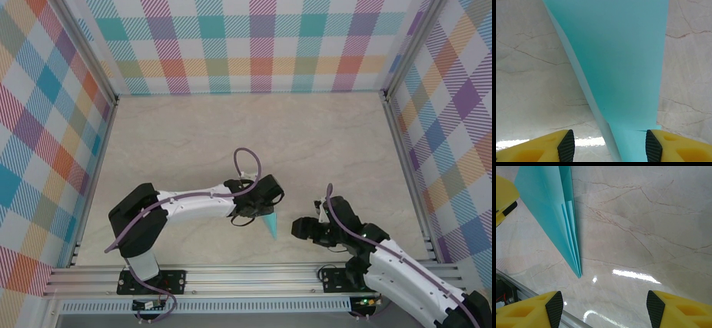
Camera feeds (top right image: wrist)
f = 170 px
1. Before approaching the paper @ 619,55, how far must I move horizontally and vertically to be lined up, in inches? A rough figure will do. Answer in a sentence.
To center the paper @ 619,55 on the tool axis, the gripper moves 0 inches right and 1 inch up.
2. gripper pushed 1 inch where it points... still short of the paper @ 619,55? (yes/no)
yes
